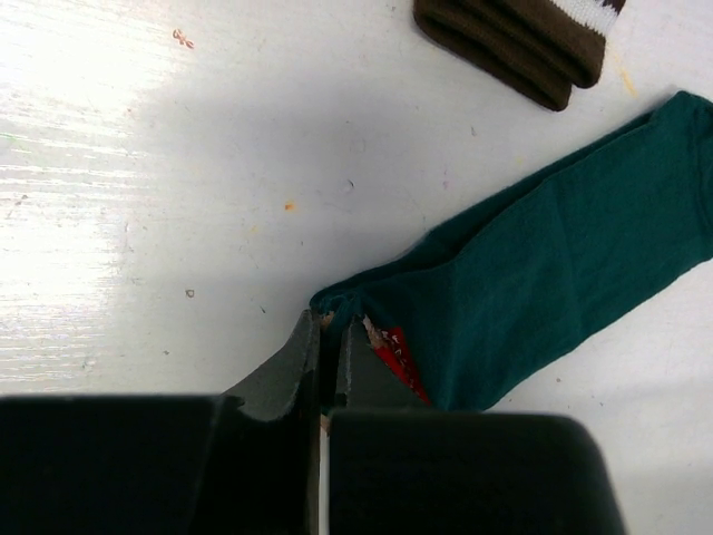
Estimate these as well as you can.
Relative to my fingers, the dark green sock is on my right.
Moving straight along its axis, the tool tip reaches the level of the dark green sock after 2.5 centimeters.
